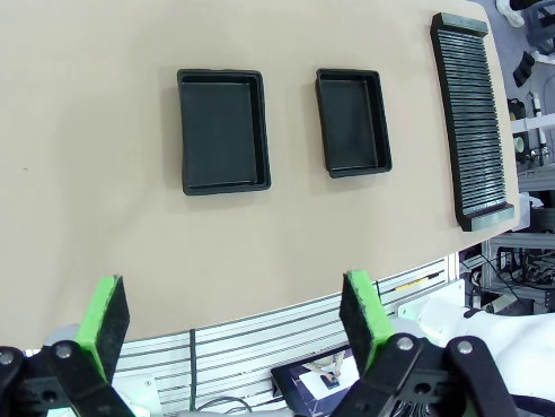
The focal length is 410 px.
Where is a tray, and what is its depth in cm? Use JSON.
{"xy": [222, 101], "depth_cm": 64.7}
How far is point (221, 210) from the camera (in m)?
0.634
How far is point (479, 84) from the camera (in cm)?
83.0
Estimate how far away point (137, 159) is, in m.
0.600
